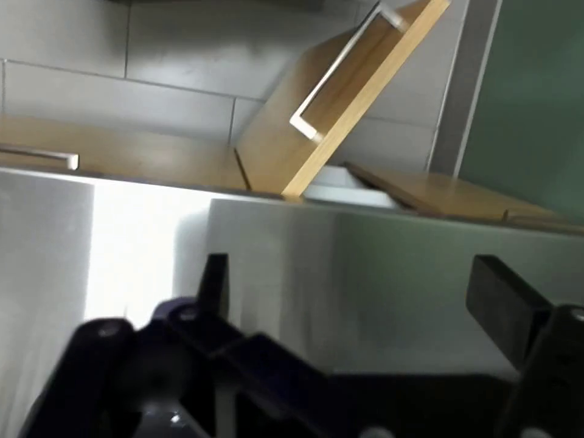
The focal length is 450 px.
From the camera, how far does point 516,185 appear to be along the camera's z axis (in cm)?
112.0

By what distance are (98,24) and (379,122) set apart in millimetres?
859

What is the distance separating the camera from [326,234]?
47.7 centimetres

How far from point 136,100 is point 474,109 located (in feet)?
3.20

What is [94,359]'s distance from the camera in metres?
0.09

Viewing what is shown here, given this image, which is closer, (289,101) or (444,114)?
(289,101)

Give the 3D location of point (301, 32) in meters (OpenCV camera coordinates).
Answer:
(0.025, -0.533, 1.281)

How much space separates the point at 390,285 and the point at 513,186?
30.18 inches

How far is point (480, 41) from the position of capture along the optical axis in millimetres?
1341

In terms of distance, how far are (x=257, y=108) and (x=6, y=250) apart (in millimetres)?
973

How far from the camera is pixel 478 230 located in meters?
0.51

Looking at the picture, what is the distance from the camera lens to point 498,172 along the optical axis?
1.19 meters

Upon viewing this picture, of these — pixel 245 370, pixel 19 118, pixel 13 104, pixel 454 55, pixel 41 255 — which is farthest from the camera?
pixel 454 55

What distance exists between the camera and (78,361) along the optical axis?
0.09 metres

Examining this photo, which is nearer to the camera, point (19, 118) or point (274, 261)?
point (274, 261)

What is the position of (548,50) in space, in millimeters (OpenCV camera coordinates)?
(599, -395, 1092)

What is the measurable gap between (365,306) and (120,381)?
44.3cm

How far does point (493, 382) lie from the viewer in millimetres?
97

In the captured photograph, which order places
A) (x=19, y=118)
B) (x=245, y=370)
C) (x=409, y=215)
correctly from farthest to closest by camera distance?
(x=19, y=118) → (x=409, y=215) → (x=245, y=370)

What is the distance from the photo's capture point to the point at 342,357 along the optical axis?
0.53 meters

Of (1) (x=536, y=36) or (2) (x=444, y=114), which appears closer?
(1) (x=536, y=36)

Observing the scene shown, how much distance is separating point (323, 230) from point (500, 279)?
335 millimetres

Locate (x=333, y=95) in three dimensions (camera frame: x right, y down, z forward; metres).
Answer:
(0.054, -0.163, 0.597)
